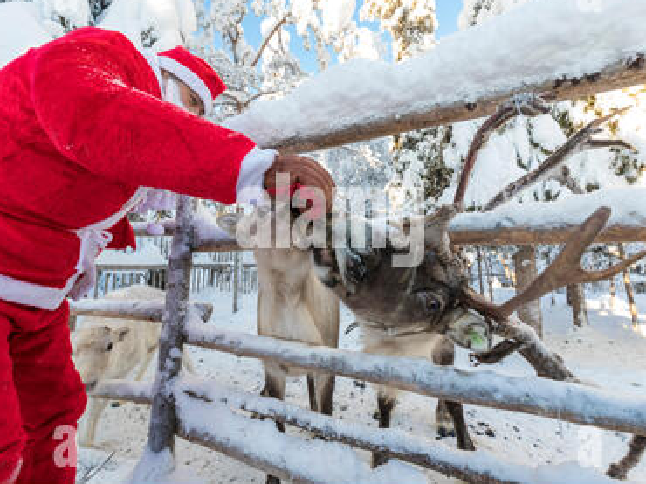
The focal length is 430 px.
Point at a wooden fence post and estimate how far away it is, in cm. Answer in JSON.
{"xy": [171, 332], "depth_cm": 165.4}
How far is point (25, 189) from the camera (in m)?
0.933
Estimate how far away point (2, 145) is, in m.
0.923
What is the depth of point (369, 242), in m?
1.107
